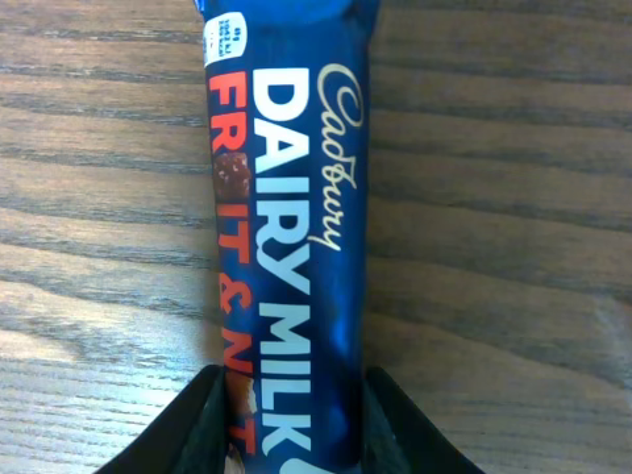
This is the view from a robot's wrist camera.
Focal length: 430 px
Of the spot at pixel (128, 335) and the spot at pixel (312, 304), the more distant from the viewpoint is the spot at pixel (128, 335).
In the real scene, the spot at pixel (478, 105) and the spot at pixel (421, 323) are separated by 50 millimeters, point to point.
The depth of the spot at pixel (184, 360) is 103 millimeters.
